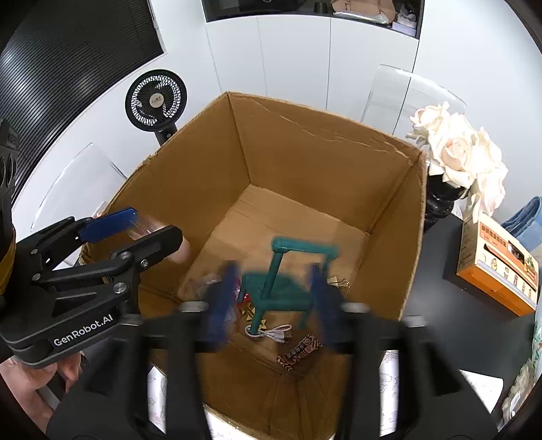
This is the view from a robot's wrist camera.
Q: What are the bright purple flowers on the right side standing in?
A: The flowers are actually pale cream rather than bright purple, and they are in a black container.
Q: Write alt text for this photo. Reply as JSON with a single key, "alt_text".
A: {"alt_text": "View from above into an open brown cardboard box holding a green object, a white cable and other small items, with a black gripper in the foreground and pale flowers to the right."}
Q: How much distance separates the camera from point (243, 223) in mm?
A: 384
Q: With point (369, 201) as zero, what's the depth of point (185, 88) in mm?
A: 309
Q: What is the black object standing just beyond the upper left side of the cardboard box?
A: It is a small black fan.
Q: Work out whether the open cardboard box at (306, 113) or the point at (299, 353) is the more distant one.
A: point at (299, 353)
